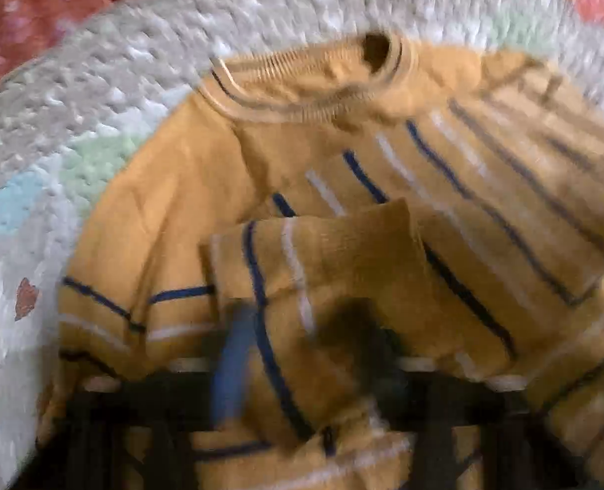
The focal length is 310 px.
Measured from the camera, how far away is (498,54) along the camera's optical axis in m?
0.189

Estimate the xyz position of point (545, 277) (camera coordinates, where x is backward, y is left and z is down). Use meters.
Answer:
(-0.106, -0.110, 0.017)

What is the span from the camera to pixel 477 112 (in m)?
0.161

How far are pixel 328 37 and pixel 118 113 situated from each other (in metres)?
0.177

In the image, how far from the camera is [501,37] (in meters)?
0.196

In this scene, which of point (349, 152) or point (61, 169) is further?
point (61, 169)

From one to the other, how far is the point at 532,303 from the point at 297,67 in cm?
20.7

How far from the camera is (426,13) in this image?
195 millimetres

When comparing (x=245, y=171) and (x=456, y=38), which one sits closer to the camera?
(x=245, y=171)

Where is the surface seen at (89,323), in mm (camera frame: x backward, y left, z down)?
(-125, 108, 42)

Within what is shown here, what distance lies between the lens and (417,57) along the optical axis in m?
0.184

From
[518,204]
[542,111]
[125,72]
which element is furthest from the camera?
[125,72]

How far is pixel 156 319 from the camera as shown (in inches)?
4.98

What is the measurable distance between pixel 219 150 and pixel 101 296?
0.115 metres

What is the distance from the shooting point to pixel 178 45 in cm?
18.0

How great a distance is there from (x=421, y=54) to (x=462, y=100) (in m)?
0.051

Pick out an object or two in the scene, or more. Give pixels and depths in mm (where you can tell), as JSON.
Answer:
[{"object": "folded sleeve", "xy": [320, 260]}, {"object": "pale quilt", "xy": [56, 116], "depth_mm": 178}, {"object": "yellow sweater", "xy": [479, 200], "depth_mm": 137}]

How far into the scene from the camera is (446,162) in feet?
0.500
